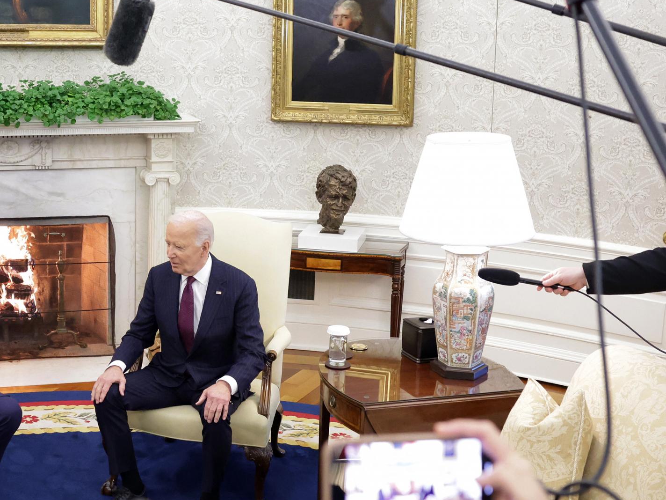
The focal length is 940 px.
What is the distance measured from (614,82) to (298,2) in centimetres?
208

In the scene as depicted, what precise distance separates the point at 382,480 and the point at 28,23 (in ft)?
17.0

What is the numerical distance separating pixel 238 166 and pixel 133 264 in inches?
39.9

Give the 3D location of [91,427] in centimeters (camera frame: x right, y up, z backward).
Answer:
(-136, -100, -528)

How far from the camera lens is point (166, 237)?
4392 millimetres

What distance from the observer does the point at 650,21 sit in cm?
590

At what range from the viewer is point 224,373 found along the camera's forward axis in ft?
14.6

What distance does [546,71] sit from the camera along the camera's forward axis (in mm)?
6138

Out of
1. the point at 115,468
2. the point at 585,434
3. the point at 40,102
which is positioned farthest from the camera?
the point at 40,102

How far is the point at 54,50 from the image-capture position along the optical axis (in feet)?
20.2

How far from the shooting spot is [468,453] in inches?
66.3

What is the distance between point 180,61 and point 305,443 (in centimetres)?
275

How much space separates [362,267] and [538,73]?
166 cm

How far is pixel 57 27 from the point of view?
6.06m

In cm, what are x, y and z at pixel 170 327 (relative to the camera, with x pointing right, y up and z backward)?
(-77, -37, -447)

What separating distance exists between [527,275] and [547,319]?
310mm

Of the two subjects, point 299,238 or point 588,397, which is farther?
point 299,238

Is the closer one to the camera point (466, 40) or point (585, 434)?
point (585, 434)

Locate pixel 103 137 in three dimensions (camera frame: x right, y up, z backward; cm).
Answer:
(-154, 75, -617)

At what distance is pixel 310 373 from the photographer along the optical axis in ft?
20.8

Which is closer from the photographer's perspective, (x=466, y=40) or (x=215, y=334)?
(x=215, y=334)

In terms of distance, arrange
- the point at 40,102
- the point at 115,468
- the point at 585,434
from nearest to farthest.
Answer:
the point at 585,434
the point at 115,468
the point at 40,102

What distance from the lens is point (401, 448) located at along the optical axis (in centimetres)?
166
